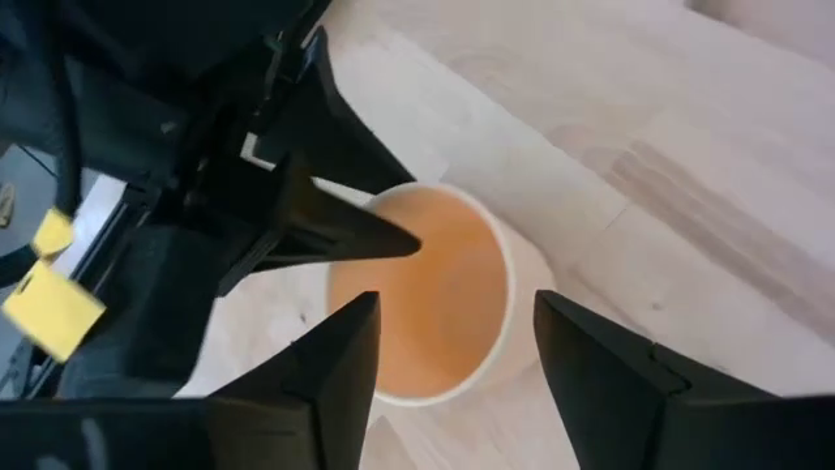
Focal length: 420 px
Q: Tell me how much farther the gripper must advance to line up with the tan mug near [457, 289]. (in centimetres)
A: 11.3 centimeters
Q: Could you tell me how far to the left or right the yellow tag near [50, 307] is from the fingers? (in centimetres)
A: Left 9.6 centimeters
